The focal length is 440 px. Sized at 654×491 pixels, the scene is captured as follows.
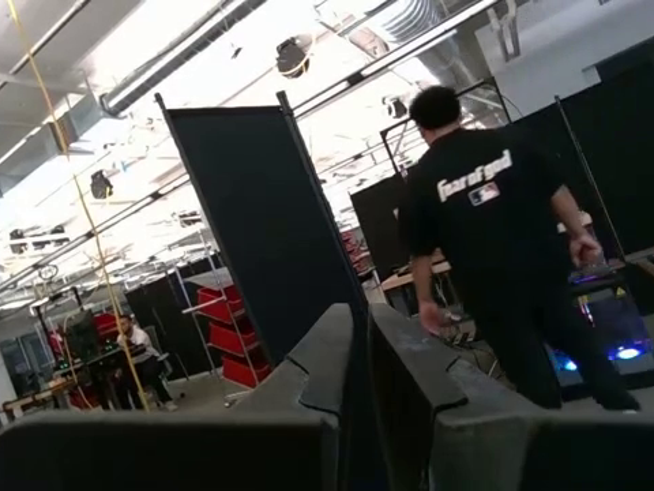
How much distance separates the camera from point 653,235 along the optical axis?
4220 millimetres

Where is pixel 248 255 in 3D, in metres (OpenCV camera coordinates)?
(-0.247, 0.032, 1.383)

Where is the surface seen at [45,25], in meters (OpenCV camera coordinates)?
(-1.651, -1.290, 2.526)

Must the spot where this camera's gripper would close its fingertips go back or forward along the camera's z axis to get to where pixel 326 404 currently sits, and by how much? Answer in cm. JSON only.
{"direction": "back", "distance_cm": 4.9}

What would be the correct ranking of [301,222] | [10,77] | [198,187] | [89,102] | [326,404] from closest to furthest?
1. [326,404]
2. [198,187]
3. [301,222]
4. [10,77]
5. [89,102]

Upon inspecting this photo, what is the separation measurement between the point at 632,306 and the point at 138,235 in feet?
14.455

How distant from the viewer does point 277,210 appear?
1.519 m

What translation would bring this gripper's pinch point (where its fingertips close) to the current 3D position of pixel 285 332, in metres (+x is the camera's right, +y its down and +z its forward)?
(-0.142, 0.258, 1.303)

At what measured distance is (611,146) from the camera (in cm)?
423.0

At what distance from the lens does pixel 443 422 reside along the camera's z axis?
2.36 inches

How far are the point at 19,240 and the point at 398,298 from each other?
13.332ft

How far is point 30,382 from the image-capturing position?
454.4 centimetres

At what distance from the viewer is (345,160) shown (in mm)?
4598

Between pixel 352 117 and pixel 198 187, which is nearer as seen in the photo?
pixel 198 187

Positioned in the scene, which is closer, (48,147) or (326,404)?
(326,404)

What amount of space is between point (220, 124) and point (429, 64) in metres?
3.513

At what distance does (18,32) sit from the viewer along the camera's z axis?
98.51 inches

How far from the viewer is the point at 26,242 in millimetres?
4574

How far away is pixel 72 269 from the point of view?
15.357ft

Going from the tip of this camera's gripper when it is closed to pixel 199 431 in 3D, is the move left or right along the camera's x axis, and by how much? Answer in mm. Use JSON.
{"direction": "left", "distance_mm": 17}

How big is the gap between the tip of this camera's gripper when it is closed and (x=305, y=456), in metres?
0.074

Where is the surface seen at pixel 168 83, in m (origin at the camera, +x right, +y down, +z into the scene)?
(-1.199, -1.217, 3.294)

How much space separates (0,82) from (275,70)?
78.56 inches

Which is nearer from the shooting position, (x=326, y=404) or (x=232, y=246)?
(x=326, y=404)

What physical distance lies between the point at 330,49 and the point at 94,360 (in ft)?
11.894

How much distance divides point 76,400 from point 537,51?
18.760 ft

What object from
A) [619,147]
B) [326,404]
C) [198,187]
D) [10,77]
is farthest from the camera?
[619,147]
